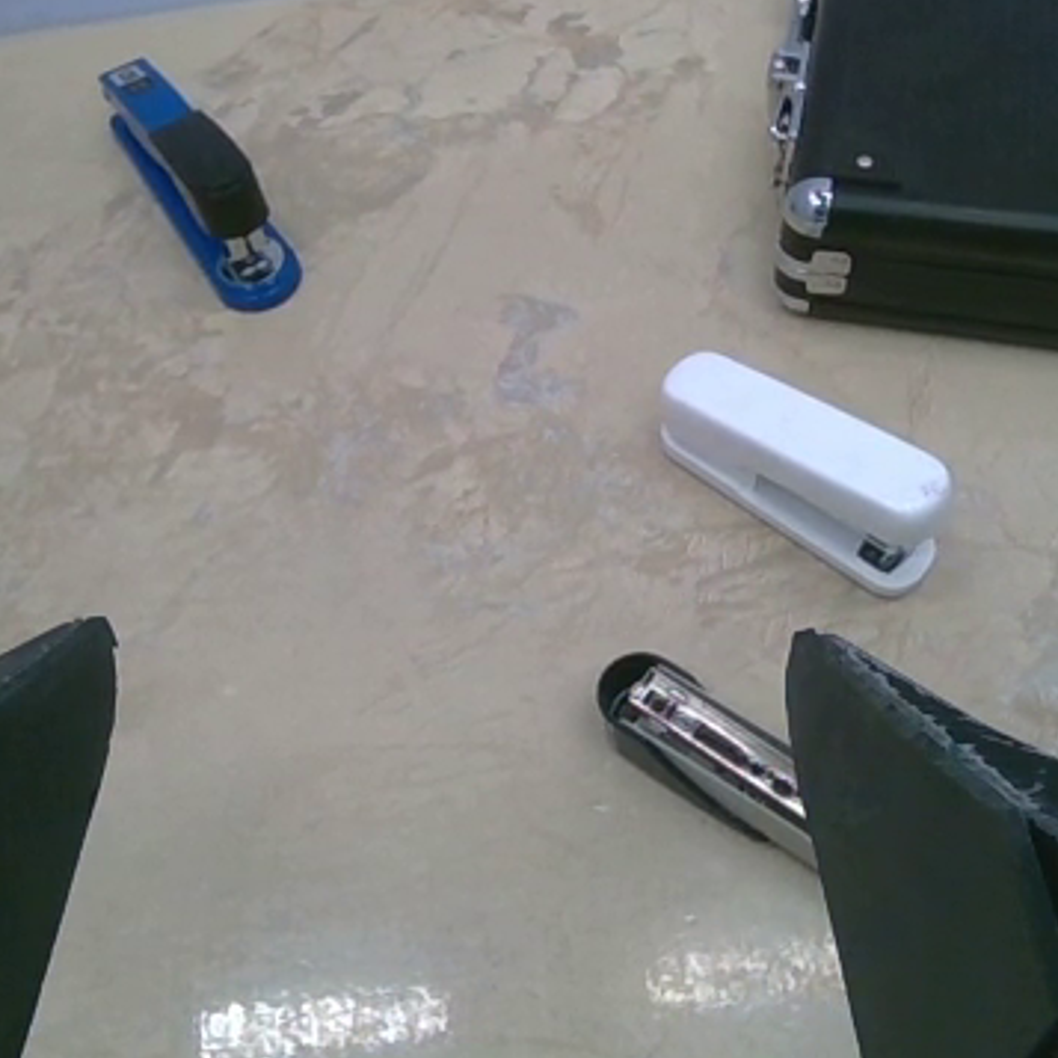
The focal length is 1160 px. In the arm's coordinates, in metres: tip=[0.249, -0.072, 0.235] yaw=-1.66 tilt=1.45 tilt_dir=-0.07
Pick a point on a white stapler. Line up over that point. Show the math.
White stapler: at (834, 481)
Where the gripper would land: (564, 987)
Offset right in the picture ≈ 0.092 m
Offset up in the picture ≈ 0.138 m
Picture right, in the arm's axes = (cos(yaw), sin(yaw)) = (cos(-1.66), sin(-1.66)) = (-0.089, -0.996)
Picture up, in the arm's axes = (-sin(yaw), cos(yaw)) = (0.996, -0.089)
Move = offset right * picture right + offset up * picture up = 0.092 * (-0.089, -0.996) + 0.138 * (0.996, -0.089) = (0.129, -0.104) m
New position = tip + move = (0.249, -0.072) + (0.129, -0.104) = (0.378, -0.176) m
Length of the move = sqrt(0.129^2 + (-0.104)^2) = 0.166 m
Lined up before the move (within 0.02 m)? 0.166 >= 0.02, so no
